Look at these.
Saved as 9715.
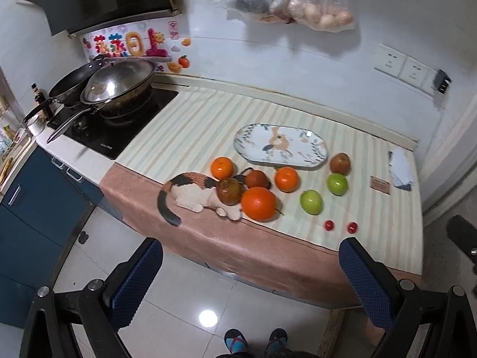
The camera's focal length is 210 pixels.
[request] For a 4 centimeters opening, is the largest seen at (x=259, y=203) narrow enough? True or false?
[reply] false
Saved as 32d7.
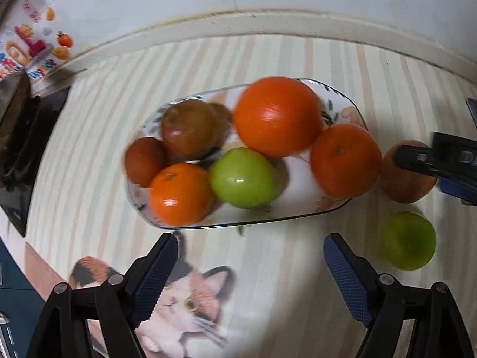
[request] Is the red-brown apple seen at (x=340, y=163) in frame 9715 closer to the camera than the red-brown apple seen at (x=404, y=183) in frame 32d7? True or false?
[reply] false
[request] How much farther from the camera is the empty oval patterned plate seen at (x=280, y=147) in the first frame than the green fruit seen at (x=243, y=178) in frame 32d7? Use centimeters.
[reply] 47
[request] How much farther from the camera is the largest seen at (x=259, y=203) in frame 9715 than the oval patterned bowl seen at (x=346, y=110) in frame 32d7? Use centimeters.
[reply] 25
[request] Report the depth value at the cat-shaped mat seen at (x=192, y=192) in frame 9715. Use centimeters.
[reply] 55
